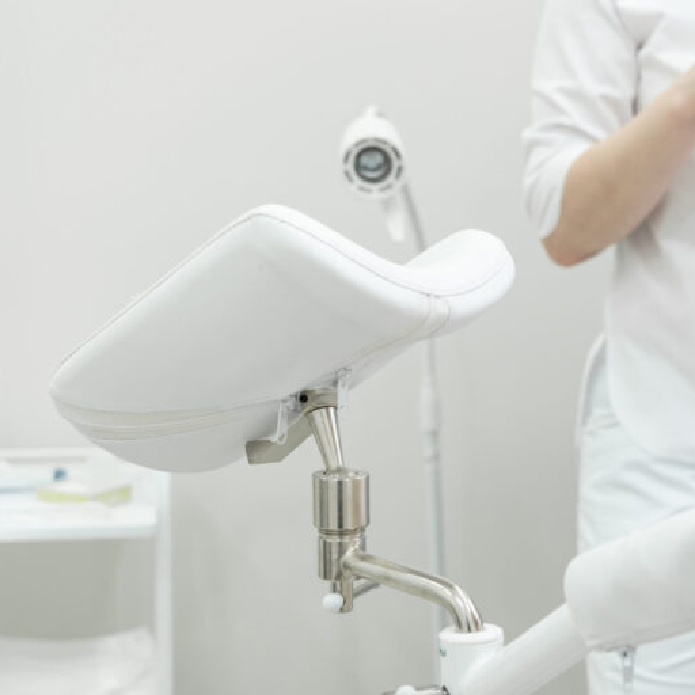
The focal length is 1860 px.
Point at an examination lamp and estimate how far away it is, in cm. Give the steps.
Pixel: (402, 219)
Opposite edges: (372, 106), (440, 623)
Size in pixels = √((440 − 372)² + (623 − 106)²) = 521 px
Actual size ≈ 78.9 cm
Depth = focal length × actual size ÷ size in pixels = 1860 × 78.9 ÷ 521 = 281.7 cm
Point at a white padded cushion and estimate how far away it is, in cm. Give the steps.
Pixel: (262, 335)
Opposite edges: (63, 410), (501, 243)
Size in pixels = √((501 − 63)² + (410 − 243)²) = 469 px
Actual size ≈ 38.7 cm
Depth = focal length × actual size ÷ size in pixels = 1860 × 38.7 ÷ 469 = 153.5 cm
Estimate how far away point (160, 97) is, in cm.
332.3
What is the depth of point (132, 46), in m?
3.302
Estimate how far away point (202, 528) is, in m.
3.405
